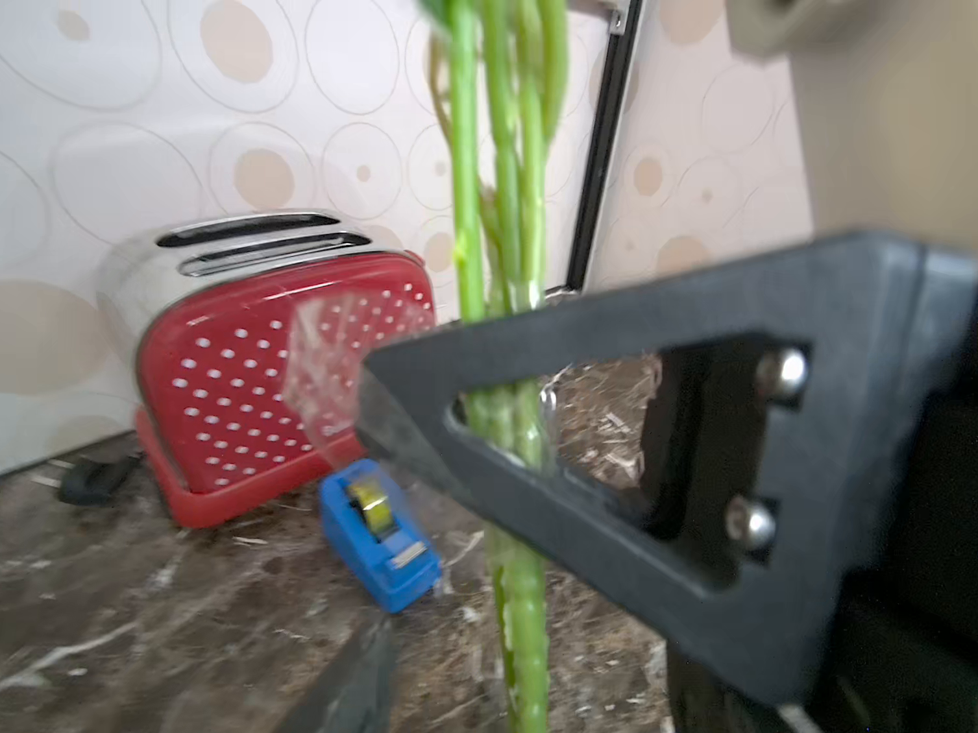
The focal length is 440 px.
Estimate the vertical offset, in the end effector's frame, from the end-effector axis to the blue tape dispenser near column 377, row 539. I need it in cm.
You'd move 17.4 cm down.
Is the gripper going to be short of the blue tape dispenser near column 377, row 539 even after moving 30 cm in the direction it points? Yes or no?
No
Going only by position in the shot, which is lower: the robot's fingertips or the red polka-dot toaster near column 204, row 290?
In the shot, the robot's fingertips appear lower than the red polka-dot toaster near column 204, row 290.
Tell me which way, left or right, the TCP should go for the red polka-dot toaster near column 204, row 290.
Left.
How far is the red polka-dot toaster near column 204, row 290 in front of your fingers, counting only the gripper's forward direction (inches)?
9.6 in in the pointing direction.
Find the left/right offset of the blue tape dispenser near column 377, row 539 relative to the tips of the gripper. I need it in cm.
12.4 cm left, more or less.
